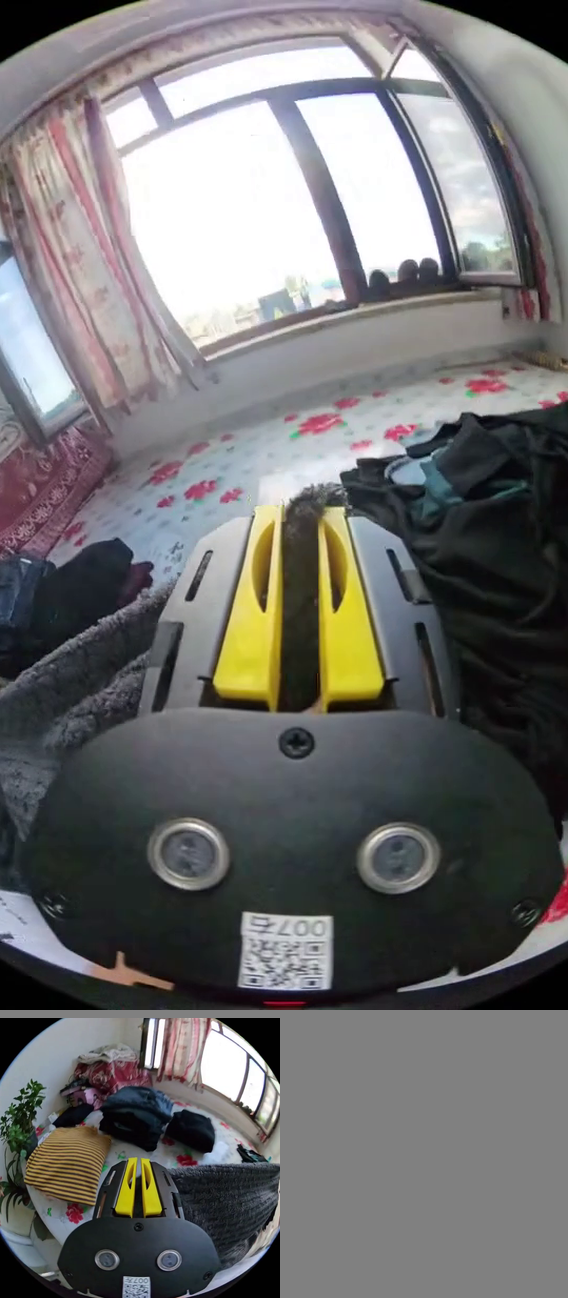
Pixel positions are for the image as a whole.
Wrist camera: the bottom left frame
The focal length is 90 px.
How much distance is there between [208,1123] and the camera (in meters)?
0.47

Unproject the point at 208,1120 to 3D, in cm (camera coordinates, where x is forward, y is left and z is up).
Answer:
(48.3, -49.0, 26.4)

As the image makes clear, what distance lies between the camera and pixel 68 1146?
12.33 inches

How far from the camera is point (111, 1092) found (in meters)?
0.83

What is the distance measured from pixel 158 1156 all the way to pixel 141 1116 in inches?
9.49

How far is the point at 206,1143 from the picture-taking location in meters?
0.45

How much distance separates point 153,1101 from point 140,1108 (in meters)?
0.08

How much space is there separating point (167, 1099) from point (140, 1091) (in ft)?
0.66

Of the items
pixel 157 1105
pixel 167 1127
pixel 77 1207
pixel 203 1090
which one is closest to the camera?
pixel 77 1207

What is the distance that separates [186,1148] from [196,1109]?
4.107 feet

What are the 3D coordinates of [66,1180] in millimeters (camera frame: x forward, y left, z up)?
(257, 278, -85)

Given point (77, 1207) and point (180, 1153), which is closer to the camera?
point (77, 1207)

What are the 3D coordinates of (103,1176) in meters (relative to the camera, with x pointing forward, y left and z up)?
(0.397, 0.175, -0.087)

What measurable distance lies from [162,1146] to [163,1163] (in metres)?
0.14

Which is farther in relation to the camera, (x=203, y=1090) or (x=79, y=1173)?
(x=203, y=1090)

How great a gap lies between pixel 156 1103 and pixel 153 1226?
1.653 feet

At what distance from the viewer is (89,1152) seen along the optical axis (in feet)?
1.14

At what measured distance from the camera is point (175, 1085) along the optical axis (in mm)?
1359

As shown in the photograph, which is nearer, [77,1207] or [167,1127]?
[77,1207]

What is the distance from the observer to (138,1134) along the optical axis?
1.761 feet

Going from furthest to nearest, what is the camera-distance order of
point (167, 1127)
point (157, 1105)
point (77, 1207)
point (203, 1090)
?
point (203, 1090) > point (167, 1127) > point (157, 1105) > point (77, 1207)

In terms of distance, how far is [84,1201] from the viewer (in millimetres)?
262

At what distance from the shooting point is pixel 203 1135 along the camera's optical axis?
43.6 centimetres
